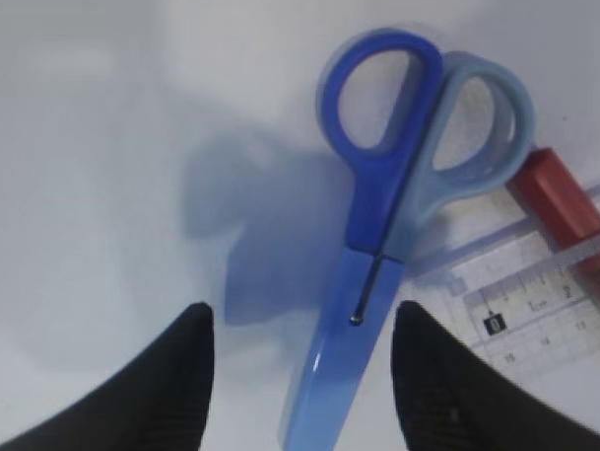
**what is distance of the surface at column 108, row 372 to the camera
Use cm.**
13.6 cm

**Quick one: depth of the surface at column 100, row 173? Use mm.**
122 mm

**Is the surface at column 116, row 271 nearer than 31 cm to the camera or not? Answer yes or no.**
Yes

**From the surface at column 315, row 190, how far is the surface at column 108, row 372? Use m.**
0.076 m

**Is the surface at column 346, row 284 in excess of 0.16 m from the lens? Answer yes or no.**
No

